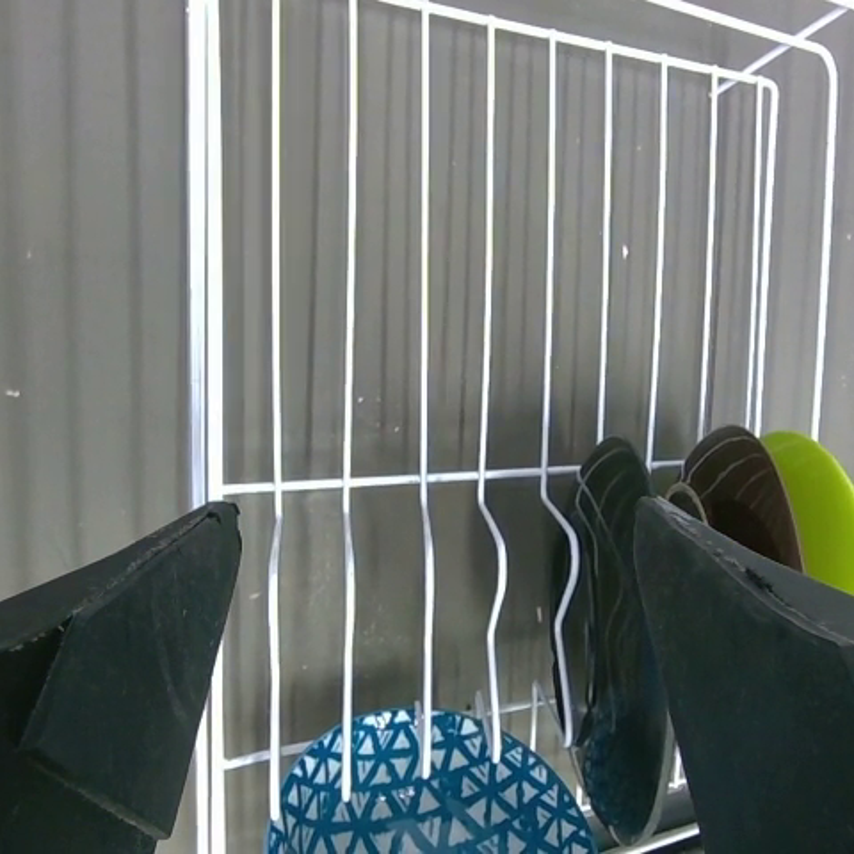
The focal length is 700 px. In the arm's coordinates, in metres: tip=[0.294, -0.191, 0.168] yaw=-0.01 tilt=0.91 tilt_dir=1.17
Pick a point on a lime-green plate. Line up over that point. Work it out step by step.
Lime-green plate: at (837, 534)
Spot straight below the gripper: (281, 458)
Error right in the image ≈ 0.173 m
Error up in the image ≈ -0.026 m
Image right, in the arm's axes = (cos(yaw), sin(yaw)) = (cos(-0.01), sin(-0.01)) = (1.000, -0.010)
Image up, in the arm's axes = (-sin(yaw), cos(yaw)) = (0.010, 1.000)
Move = error right * image right + error up * image up = 0.173 * (1.000, -0.010) + (-0.026) * (0.010, 1.000) = (0.173, -0.028) m
New position = tip + move = (0.294, -0.191) + (0.173, -0.028) = (0.467, -0.219) m
Length of the move = sqrt(0.173^2 + (-0.028)^2) = 0.175 m
Lined up already (within 0.02 m)? 0.175 >= 0.02, so no
